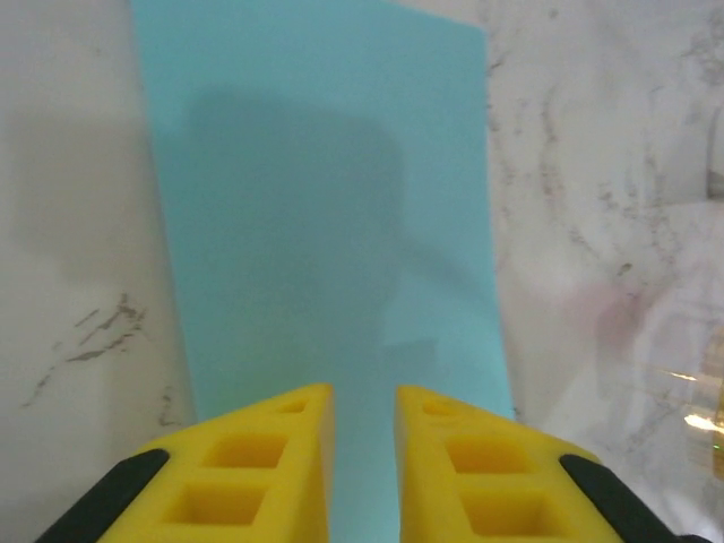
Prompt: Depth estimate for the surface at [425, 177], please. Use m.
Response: The camera is 0.121 m from the surface at [425, 177].

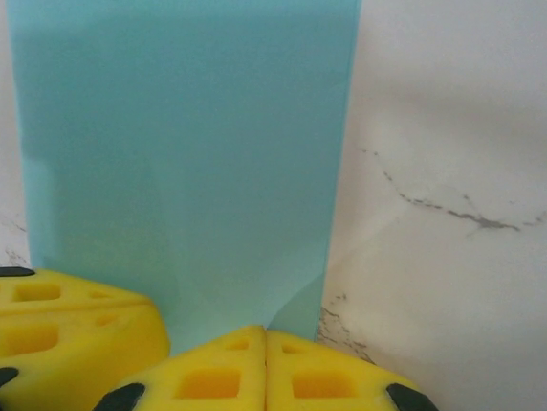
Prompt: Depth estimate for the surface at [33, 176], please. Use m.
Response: The camera is 0.118 m from the surface at [33, 176].

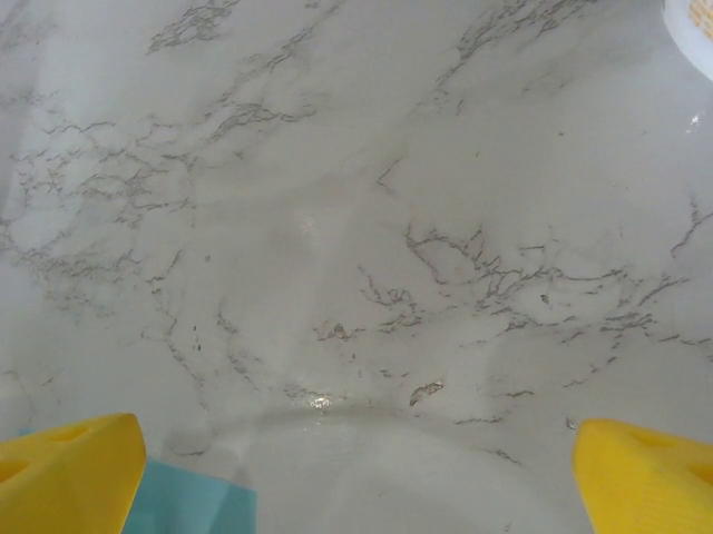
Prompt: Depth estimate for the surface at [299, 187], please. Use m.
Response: The camera is 0.202 m from the surface at [299, 187].

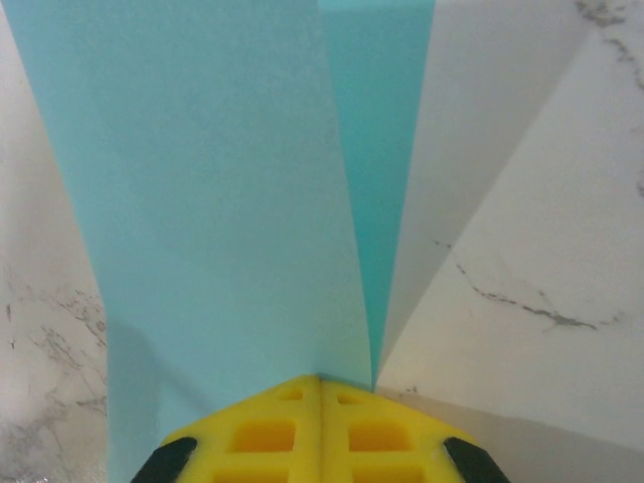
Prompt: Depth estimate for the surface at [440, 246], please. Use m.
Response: The camera is 0.062 m from the surface at [440, 246].

